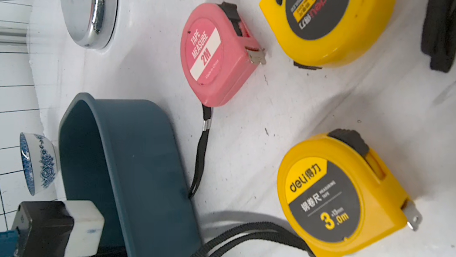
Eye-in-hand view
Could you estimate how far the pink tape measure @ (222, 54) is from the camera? 18.6 cm
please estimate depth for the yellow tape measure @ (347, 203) 13.1 cm
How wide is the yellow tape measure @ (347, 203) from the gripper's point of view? 5.7 cm
